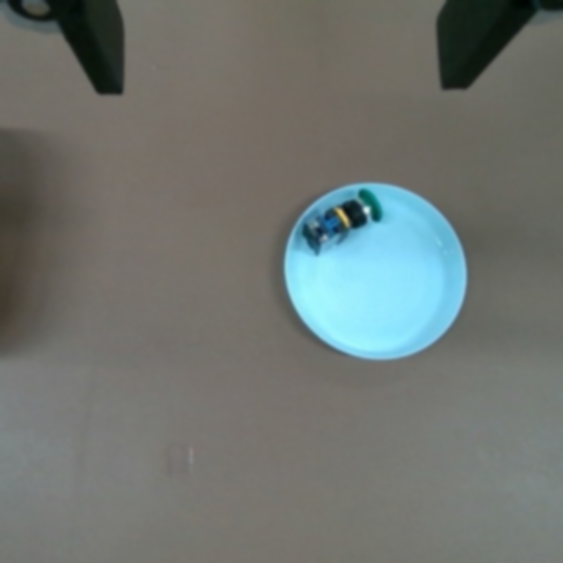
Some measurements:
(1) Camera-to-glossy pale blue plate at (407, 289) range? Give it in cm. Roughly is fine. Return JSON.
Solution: {"answer_cm": 56}
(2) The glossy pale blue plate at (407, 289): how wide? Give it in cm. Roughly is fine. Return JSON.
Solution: {"answer_cm": 19}
